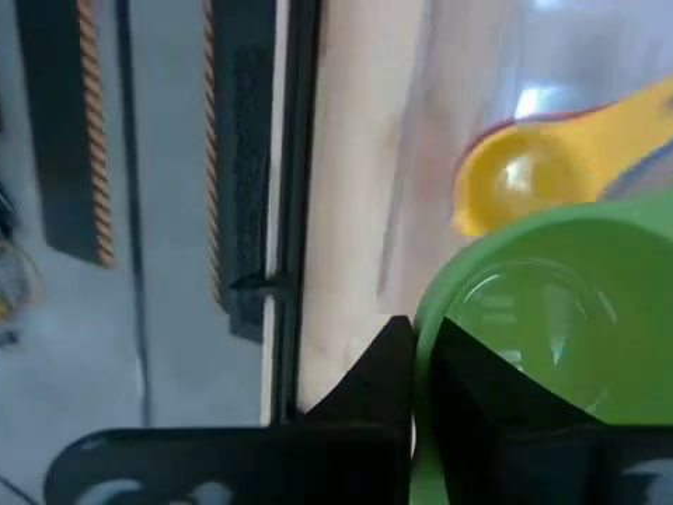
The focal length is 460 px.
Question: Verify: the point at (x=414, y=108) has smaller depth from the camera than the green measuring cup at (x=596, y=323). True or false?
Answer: false

